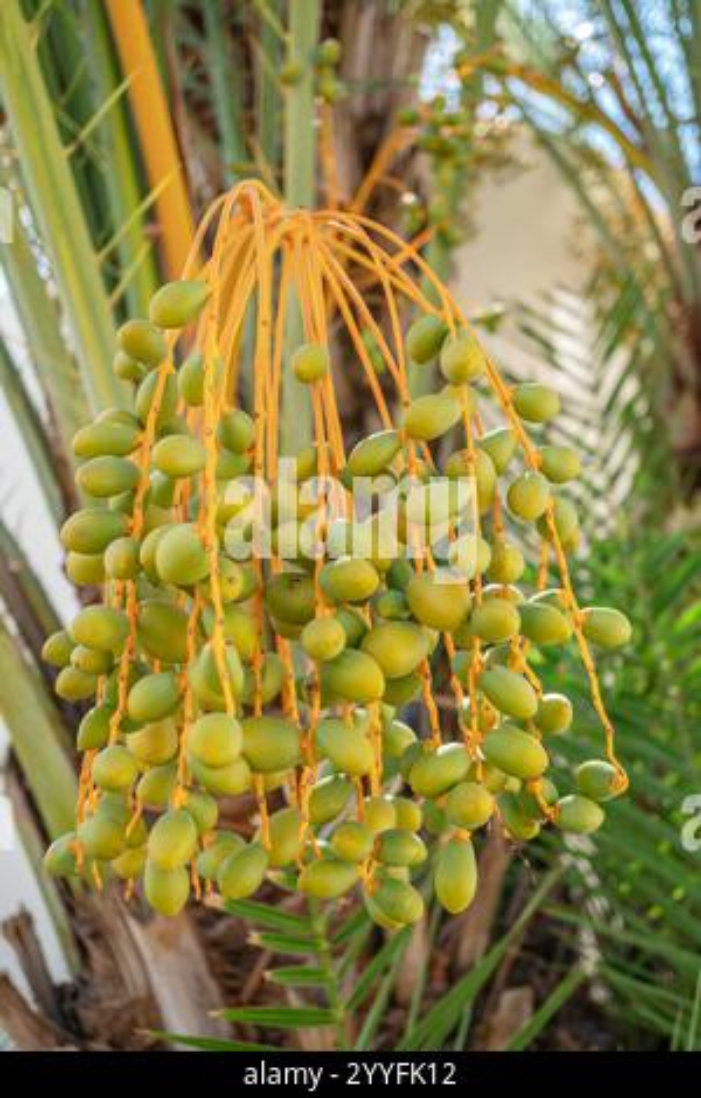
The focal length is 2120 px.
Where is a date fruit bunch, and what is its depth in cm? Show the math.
Position in the image: (318, 589)
Edge pixels: (304, 211), (332, 898)
Size in the image = sqrt((332 - 304)^2 + (898 - 211)^2) = 688 px
Actual size ≈ 32.0 cm
Distance from the camera = focal length * actual size / size in the image = 2120 * 32.0 / 688 = 98.6 cm
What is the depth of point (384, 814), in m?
0.987
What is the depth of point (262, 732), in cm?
94.3
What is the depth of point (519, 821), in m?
1.025
